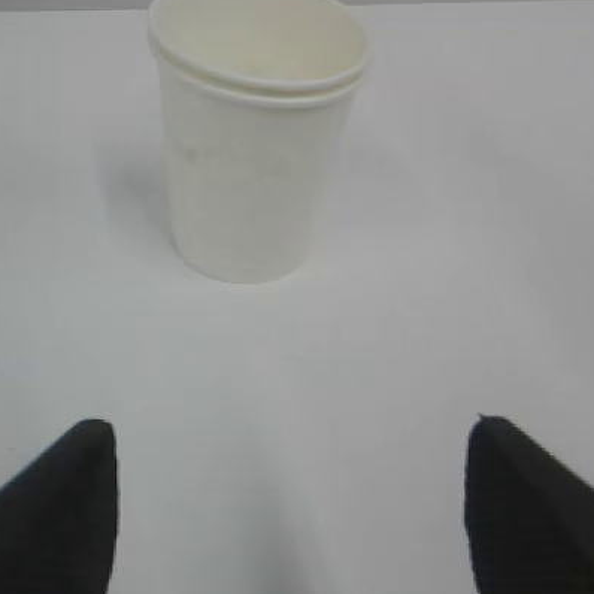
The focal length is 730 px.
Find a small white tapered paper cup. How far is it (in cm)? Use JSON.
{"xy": [257, 126], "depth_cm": 21.7}
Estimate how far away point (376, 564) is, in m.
0.199
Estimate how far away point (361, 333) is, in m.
0.262
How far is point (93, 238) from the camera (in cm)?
28.3
